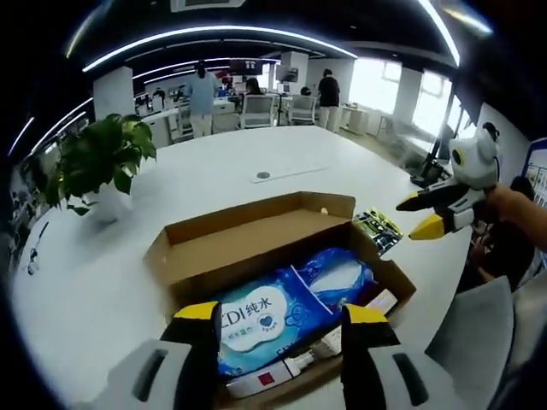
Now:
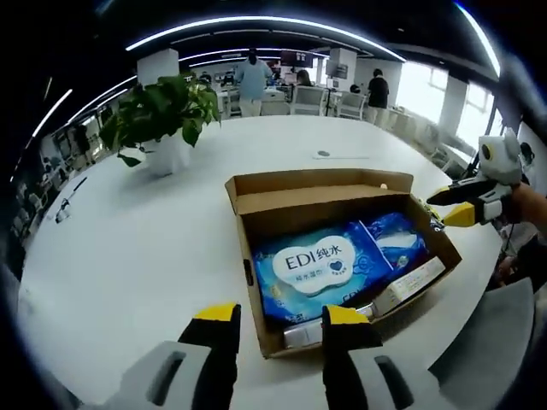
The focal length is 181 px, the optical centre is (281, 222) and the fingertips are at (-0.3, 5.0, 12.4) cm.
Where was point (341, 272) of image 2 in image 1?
[271, 327]
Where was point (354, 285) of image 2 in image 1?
[286, 339]
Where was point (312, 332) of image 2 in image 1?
[253, 383]
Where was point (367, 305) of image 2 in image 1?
[305, 352]
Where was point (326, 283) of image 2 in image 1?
[257, 340]
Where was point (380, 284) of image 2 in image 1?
[317, 332]
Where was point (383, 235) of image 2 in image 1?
[321, 274]
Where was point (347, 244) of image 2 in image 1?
[278, 294]
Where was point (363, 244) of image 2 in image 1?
[296, 292]
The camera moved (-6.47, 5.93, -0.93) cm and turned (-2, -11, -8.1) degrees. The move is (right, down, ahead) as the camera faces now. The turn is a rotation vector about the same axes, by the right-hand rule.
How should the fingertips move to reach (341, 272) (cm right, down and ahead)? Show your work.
Same point in image 1: (271, 327)
Lens distortion: too large to triangulate
Depth by eye ≈ 20.8 cm
Right of the camera ≈ 7.4 cm
Down from the camera ≈ 6.1 cm
Offset = (right, down, depth) − fingertips = (7.4, 6.1, 20.8) − (-0.3, 5.0, 12.4) = (7.7, 1.1, 8.4) cm
If I closed now, would that point be between the fingertips? no
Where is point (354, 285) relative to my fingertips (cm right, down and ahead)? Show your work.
Same point in image 1: (286, 339)
Lens distortion: too large to triangulate
Depth by eye ≈ 19.7 cm
Right of the camera ≈ 8.8 cm
Down from the camera ≈ 7.6 cm
Offset = (right, down, depth) − fingertips = (8.8, 7.6, 19.7) − (-0.3, 5.0, 12.4) = (9.1, 2.6, 7.3) cm
If I closed now, would that point be between the fingertips? no
